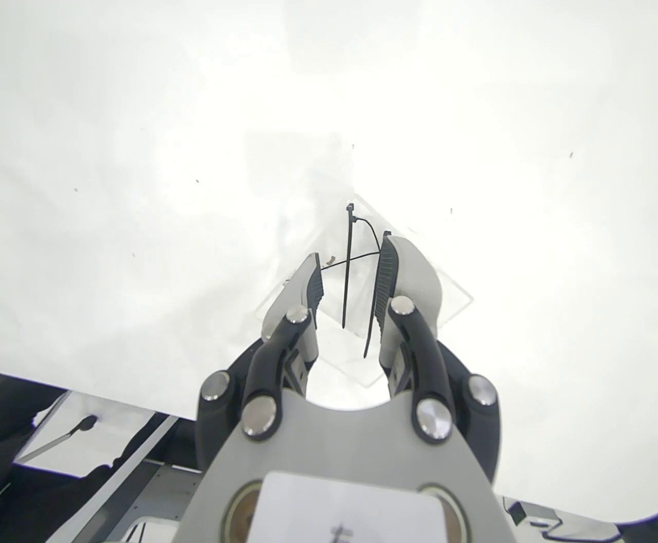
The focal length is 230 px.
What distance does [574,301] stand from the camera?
0.587 ft

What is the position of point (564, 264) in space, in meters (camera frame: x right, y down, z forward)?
(0.158, 0.007, 0.168)

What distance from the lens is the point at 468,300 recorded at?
177 millimetres

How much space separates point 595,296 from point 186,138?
0.307 m

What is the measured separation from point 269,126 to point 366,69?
0.063m

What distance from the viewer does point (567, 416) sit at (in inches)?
8.85

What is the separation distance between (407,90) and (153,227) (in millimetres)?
182

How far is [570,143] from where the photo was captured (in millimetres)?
139

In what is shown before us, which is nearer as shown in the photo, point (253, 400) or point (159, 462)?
point (253, 400)

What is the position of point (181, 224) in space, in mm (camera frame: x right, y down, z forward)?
(-112, -20, 154)

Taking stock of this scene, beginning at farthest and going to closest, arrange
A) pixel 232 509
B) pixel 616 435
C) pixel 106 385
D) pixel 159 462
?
pixel 159 462
pixel 616 435
pixel 106 385
pixel 232 509

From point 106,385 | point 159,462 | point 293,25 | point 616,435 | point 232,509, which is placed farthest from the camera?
point 159,462

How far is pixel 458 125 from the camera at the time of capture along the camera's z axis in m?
0.135

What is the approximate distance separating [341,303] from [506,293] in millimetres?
127

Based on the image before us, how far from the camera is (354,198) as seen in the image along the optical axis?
0.490 feet

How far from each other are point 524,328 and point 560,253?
6.6 cm

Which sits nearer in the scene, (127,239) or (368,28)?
(368,28)

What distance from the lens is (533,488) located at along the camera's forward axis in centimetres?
26.9

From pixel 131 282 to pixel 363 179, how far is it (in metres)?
0.182

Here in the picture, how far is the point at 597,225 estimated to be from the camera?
15.8cm

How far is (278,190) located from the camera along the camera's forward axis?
0.147 meters

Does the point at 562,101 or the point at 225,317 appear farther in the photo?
the point at 225,317

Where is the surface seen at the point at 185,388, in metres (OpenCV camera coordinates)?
(-0.146, 0.120, 0.205)
